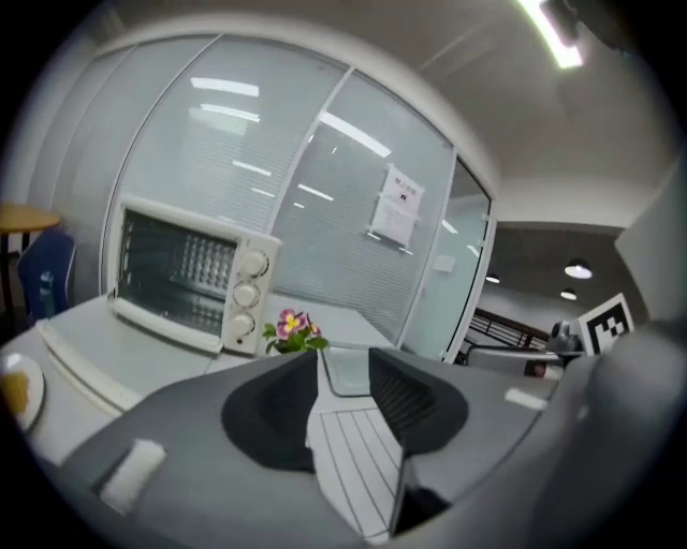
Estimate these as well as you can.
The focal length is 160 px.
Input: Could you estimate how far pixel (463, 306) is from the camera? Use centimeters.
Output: 152.7 cm from the camera.
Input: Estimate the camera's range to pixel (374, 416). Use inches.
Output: About 9.9 in.
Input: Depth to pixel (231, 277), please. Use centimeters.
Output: The depth is 26.5 cm.
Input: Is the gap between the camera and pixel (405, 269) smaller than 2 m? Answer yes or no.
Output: yes
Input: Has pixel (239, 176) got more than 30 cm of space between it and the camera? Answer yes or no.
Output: yes
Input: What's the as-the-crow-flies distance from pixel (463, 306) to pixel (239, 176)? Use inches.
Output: Close to 85.6 in.
